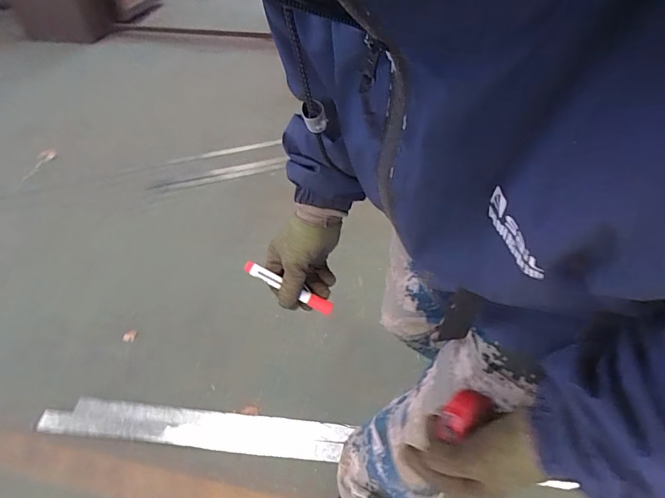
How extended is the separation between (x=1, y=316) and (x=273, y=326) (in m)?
0.920

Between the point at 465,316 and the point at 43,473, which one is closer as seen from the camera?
the point at 465,316

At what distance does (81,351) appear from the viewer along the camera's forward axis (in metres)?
1.252

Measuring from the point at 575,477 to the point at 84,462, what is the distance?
1073 millimetres

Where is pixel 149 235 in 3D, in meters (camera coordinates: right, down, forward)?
(-0.746, -0.056, 1.695)

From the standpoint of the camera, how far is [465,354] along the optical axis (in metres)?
0.521

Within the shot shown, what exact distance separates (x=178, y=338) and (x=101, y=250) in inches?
25.45

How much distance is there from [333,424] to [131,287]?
2.888 ft

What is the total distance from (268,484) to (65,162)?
5.701ft

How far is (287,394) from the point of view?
1133mm

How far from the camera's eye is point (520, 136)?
0.210 metres

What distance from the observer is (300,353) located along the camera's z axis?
1225 millimetres

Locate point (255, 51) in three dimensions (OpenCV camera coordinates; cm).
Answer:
(-49.2, -125.8, 265.2)

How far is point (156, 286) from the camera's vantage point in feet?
4.780

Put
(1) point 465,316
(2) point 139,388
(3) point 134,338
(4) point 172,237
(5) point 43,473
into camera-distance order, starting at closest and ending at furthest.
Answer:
(1) point 465,316
(5) point 43,473
(2) point 139,388
(3) point 134,338
(4) point 172,237

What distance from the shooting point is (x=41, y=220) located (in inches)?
66.19

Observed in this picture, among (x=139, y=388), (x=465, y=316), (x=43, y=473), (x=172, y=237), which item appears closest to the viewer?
(x=465, y=316)

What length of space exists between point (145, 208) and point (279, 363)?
3.262 feet

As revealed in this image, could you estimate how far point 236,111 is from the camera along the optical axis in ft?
8.318

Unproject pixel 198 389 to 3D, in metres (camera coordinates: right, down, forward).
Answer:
(-0.366, 0.383, 1.136)

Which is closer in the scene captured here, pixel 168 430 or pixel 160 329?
pixel 168 430

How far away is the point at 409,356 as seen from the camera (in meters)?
1.148
